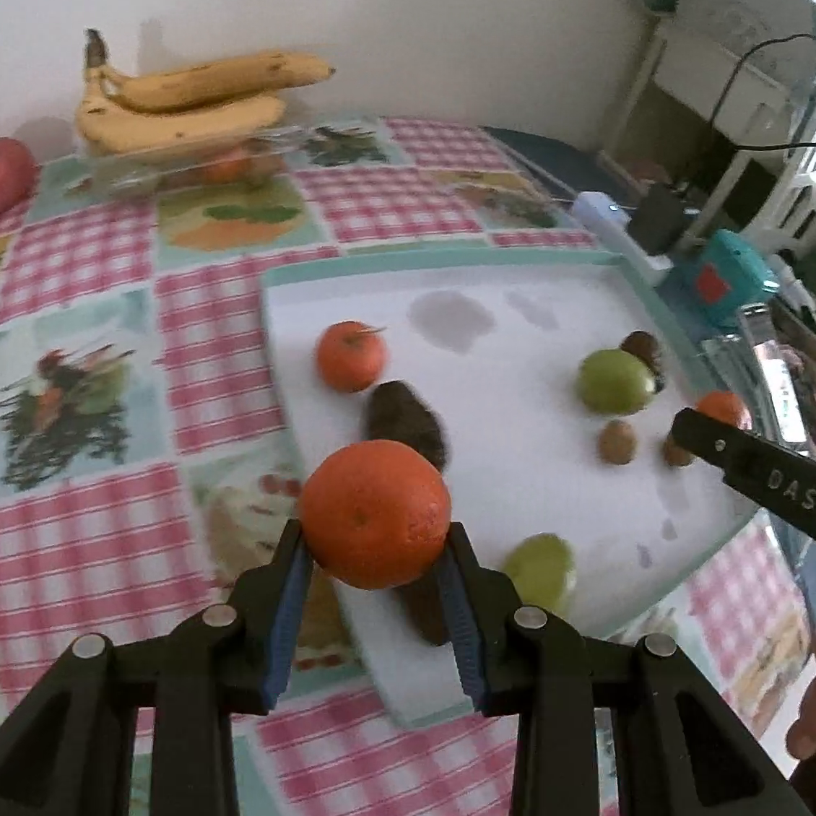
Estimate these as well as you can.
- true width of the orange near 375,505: 3.6 centimetres
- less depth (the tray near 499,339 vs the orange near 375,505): The orange
